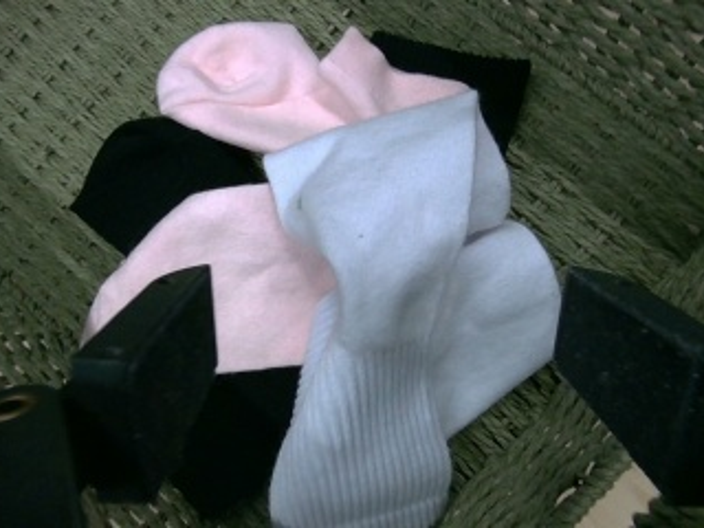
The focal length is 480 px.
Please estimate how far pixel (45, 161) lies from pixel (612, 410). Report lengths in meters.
around 0.267 m

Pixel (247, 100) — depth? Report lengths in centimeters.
around 21.9 cm

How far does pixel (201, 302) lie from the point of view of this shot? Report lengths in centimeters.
around 8.6 cm

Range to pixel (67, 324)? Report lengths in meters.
around 0.230 m

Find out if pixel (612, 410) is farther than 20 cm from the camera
no

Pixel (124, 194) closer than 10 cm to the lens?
no

